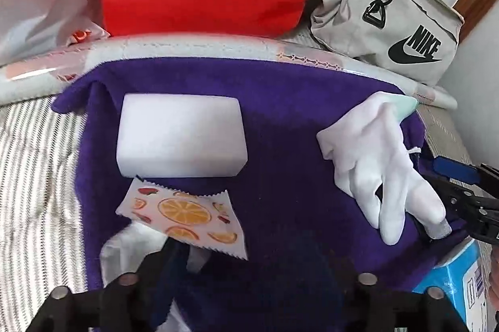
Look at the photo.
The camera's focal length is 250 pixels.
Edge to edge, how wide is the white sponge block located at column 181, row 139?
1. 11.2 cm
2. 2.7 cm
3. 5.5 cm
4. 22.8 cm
3

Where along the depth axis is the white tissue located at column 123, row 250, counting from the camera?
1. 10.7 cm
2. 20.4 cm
1

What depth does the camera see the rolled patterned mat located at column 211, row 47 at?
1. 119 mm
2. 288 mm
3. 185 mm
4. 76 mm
3

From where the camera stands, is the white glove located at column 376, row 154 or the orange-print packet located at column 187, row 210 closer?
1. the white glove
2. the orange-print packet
2

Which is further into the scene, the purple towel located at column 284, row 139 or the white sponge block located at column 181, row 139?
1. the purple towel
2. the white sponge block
1

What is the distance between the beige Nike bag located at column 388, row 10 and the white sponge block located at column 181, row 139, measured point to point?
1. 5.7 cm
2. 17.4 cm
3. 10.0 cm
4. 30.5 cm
4

